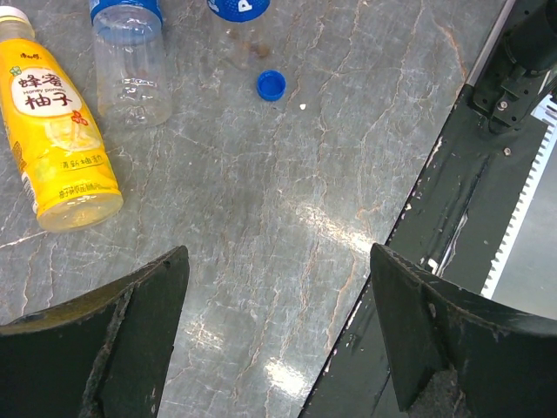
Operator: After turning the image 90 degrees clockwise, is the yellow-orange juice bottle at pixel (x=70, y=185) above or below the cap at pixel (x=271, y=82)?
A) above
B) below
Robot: A) above
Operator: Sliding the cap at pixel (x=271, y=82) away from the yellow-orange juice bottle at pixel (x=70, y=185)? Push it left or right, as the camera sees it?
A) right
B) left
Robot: A) right
